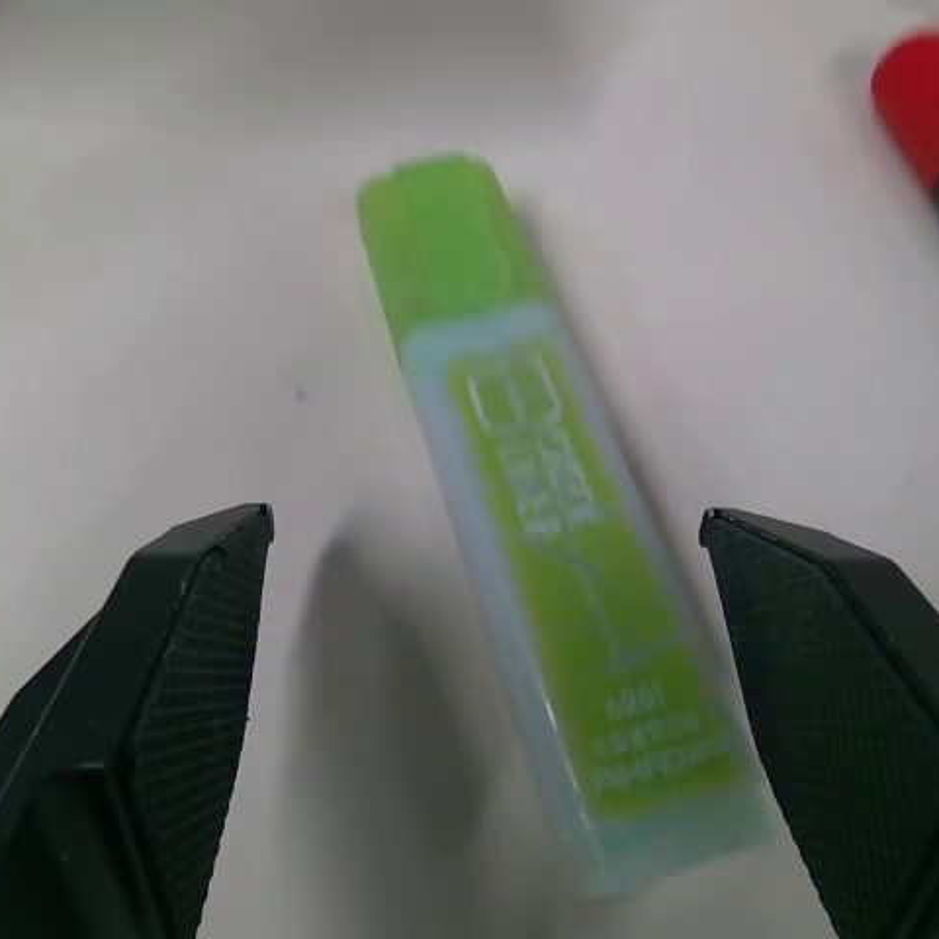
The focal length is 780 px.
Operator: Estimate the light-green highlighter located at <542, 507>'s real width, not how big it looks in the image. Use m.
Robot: 0.026 m
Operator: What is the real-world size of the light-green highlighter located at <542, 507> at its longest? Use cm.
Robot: 11.2 cm
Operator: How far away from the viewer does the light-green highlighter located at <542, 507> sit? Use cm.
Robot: 10.5 cm
